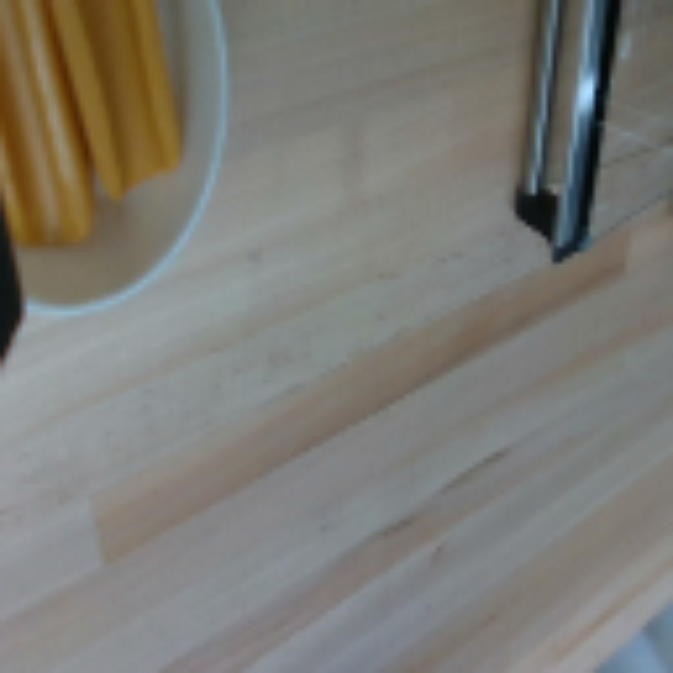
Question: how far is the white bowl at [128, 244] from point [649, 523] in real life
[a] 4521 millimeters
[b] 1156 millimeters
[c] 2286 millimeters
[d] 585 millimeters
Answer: d

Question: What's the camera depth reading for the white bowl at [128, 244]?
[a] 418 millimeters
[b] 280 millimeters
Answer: b

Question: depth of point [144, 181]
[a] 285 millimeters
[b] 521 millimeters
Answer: a

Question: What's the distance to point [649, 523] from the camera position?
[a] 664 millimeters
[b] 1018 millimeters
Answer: a

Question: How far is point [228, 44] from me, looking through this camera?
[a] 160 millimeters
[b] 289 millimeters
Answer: b

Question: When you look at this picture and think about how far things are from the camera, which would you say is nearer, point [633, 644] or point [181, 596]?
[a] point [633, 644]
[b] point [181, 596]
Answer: b

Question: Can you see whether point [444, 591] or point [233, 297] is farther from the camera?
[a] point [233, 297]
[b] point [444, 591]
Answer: b

